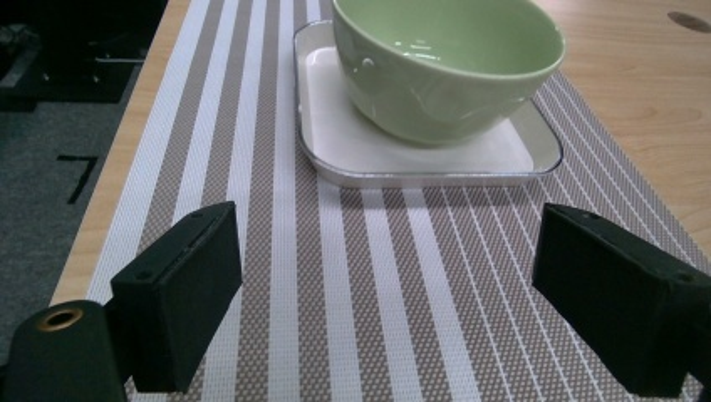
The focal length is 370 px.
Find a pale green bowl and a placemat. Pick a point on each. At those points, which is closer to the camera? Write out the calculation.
Pale green bowl: at (485, 42), depth ≈ 23.4 cm
Placemat: at (388, 309), depth ≈ 15.4 cm
Compare the depths: 15.4 < 23.4
Answer: placemat
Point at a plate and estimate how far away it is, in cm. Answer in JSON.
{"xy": [361, 158], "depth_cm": 20.6}
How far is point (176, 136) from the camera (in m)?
0.198
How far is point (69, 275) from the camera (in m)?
0.145
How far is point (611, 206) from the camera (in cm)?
20.9
